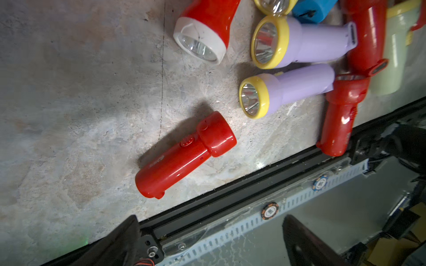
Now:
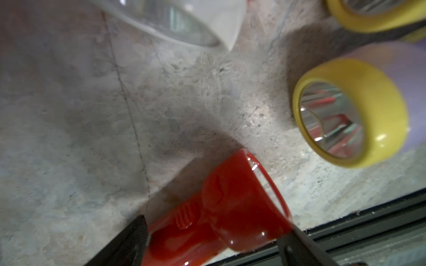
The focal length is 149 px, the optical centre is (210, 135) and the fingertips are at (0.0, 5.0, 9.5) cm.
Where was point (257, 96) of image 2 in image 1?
[224, 88]
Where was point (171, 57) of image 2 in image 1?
[188, 62]
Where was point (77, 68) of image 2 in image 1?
[142, 56]
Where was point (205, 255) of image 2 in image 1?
[195, 162]
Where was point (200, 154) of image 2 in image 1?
[193, 114]
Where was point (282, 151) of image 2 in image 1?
[233, 120]
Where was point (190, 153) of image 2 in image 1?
[188, 113]
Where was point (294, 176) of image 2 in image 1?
[239, 136]
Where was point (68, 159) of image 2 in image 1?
[116, 105]
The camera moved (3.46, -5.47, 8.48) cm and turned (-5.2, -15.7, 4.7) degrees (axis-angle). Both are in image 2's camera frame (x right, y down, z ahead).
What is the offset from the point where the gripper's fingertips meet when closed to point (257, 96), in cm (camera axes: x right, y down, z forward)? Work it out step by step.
Match in image 1: (224, 88)
Lens distortion: small, but non-square pixels can throw off triangulation
Depth by eye ~ 8.8 cm
Right of the camera = (x - centre x) * depth / focal length = (257 - 210) * 8.8 / 149 = 2.8 cm
Down from the camera = (y - centre y) * depth / focal length = (96 - 135) * 8.8 / 149 = -2.3 cm
Offset = (right, down, depth) - fingertips = (2.8, -2.3, 8.8) - (0.0, 5.0, 9.5) = (2.8, -7.3, -0.7) cm
Is that point where the fingertips would close? no
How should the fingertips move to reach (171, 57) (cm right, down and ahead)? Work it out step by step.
Match in image 1: (188, 62)
Lens distortion: small
With the camera's turn undone = (188, 62) rotated by (5.2, 15.7, -4.7) degrees = (222, 46)
Parallax in x = 222 - 171 = 51 px
Pixels from centre = 222 - 210 = 12 px
Depth = (focal length * move right - pixels from centre * move ahead) / parallax = (149 * 3.46 - 12 * 8.48) / 51 = (515.54 - 101.76) / 51 = 413.78 / 51 = 8.1 cm
Right of the camera ~ -2.1 cm
Down from the camera ~ -4.0 cm
Offset = (right, down, depth) - fingertips = (-2.1, -4.0, 8.1) - (0.0, 5.0, 9.5) = (-2.1, -9.0, -1.4) cm
Is that point where the fingertips would close? no
